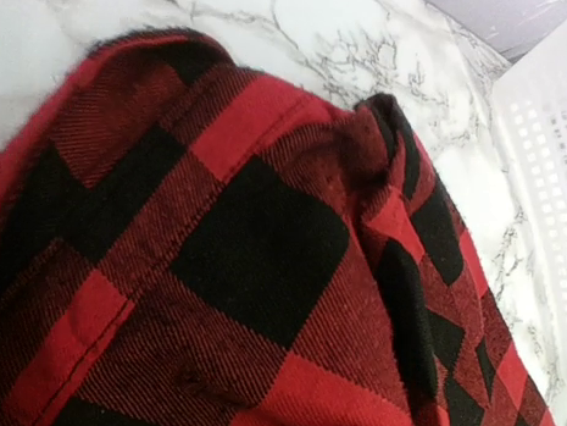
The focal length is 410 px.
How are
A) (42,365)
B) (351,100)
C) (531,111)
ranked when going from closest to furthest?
1. (42,365)
2. (351,100)
3. (531,111)

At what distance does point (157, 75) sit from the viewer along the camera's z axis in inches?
4.23

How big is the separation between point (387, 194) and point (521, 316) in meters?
0.198

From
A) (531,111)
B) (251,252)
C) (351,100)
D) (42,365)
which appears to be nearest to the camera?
(42,365)

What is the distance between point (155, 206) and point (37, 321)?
3.7cm

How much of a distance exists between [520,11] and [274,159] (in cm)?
41.0

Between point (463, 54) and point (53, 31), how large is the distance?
31.1cm

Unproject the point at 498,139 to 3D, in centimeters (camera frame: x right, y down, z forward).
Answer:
(17.3, -6.1, 29.9)

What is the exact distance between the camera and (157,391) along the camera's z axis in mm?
80

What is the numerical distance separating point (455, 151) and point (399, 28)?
8.4 cm

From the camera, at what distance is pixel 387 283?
120 millimetres

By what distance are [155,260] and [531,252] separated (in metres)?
0.306

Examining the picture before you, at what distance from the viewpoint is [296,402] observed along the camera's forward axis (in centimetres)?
8.6

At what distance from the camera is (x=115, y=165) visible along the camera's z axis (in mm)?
92

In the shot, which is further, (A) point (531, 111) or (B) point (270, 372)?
(A) point (531, 111)

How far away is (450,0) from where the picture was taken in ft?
1.066

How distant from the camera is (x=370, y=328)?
0.327ft

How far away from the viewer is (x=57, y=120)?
0.088 m

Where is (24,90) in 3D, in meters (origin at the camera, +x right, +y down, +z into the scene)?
(-0.066, -0.032, 0.088)

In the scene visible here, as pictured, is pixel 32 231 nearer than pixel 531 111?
Yes

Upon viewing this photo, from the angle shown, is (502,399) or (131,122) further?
(502,399)

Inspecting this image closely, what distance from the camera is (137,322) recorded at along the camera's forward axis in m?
0.082

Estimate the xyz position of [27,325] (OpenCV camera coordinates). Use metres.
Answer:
(-0.052, 0.022, 0.070)
